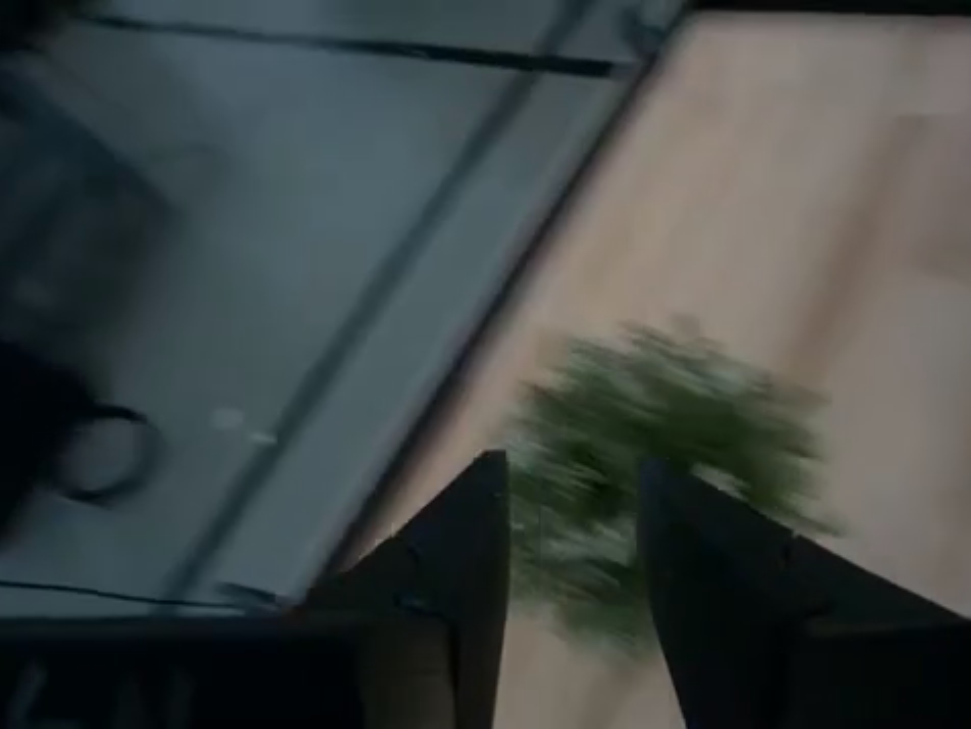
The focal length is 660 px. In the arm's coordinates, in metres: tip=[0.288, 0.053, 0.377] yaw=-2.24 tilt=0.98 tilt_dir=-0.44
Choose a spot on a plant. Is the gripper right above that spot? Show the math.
Plant: at (649, 397)
Going straight down, the gripper lands at: (731, 725)
Gap right in the image: about -0.001 m
Gap up in the image: about 0.118 m
Image right, in the arm's axes = (cos(yaw), sin(yaw)) = (cos(-2.24), sin(-2.24)) = (-0.620, -0.784)
Image up, in the arm's axes = (-sin(yaw), cos(yaw)) = (0.784, -0.620)
Move = gap right * image right + gap up * image up = -0.001 * (-0.620, -0.784) + 0.118 * (0.784, -0.620) = (0.093, -0.072) m
Goal = tip + move = (0.288, 0.053) + (0.093, -0.072) = (0.381, -0.019) m
Length of the move = sqrt(0.093^2 + (-0.072)^2) = 0.118 m
Lined up (within 0.02 m)? 0.118 >= 0.02, so no
